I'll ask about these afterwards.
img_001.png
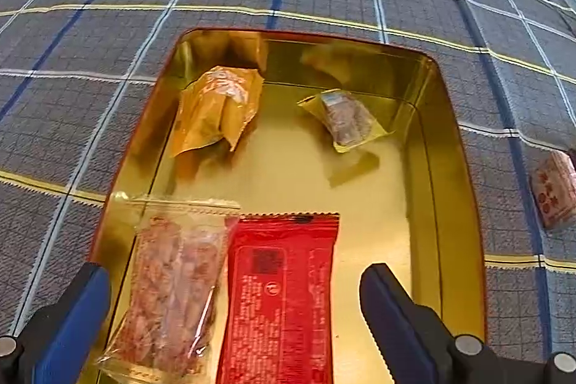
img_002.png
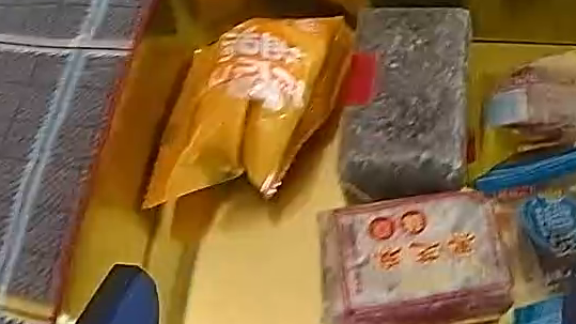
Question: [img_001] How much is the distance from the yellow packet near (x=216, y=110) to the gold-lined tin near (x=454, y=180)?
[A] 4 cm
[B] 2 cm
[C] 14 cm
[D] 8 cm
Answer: C

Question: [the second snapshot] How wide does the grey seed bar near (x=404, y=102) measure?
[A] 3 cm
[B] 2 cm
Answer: A

